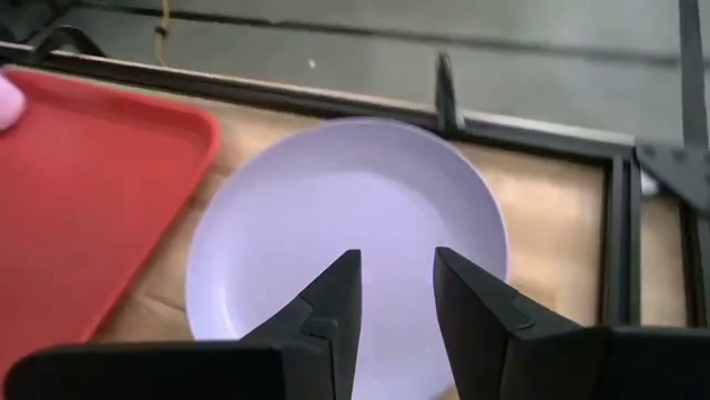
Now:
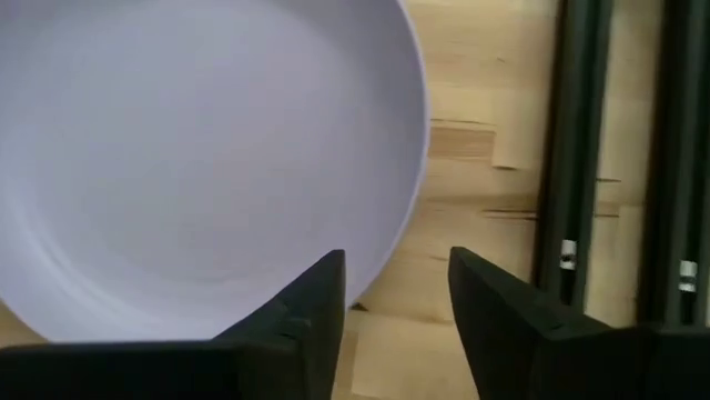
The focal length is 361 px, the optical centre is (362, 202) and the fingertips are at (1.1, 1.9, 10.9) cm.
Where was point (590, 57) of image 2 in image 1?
[626, 253]
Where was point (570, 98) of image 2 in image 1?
[614, 277]
